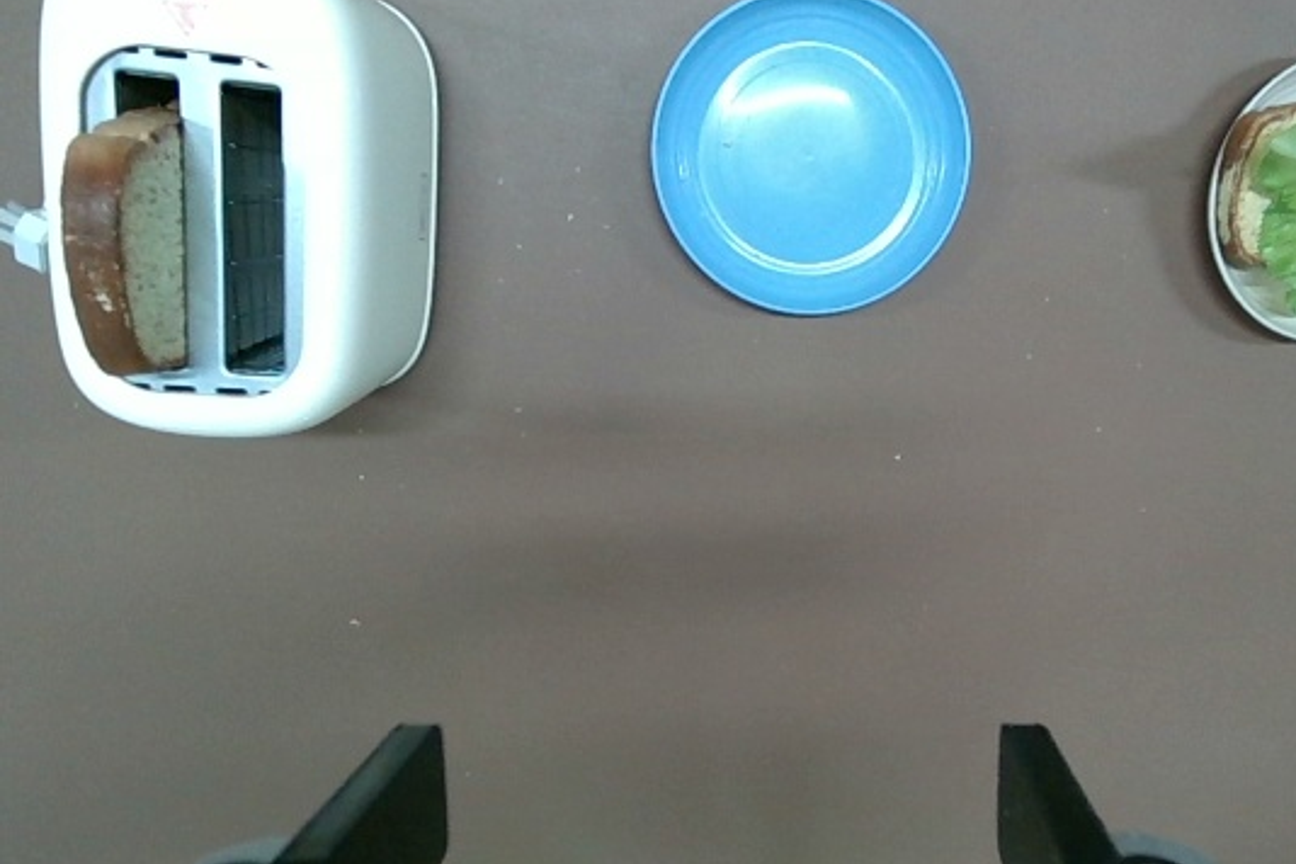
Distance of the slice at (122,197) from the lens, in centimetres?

Around 35.8 cm.

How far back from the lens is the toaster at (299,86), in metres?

Roughly 0.408 m from the viewpoint.

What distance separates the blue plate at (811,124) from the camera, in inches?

Looks like 23.3 in.

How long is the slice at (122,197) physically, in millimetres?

104 mm, roughly.

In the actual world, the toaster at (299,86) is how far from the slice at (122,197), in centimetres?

Around 8.8 cm, point to point.

